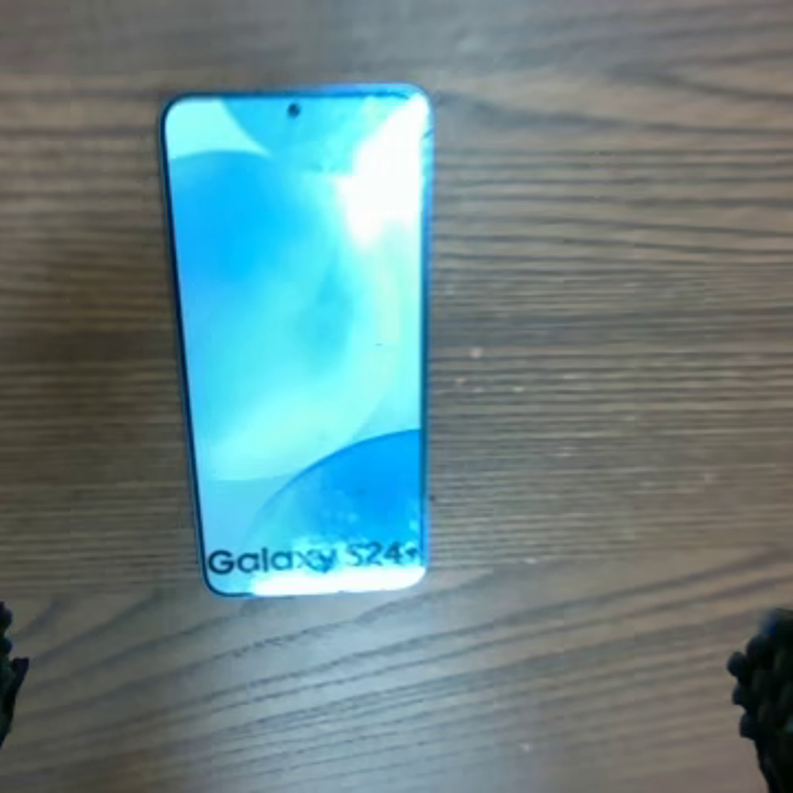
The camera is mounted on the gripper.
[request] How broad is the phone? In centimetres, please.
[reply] 7.4 centimetres
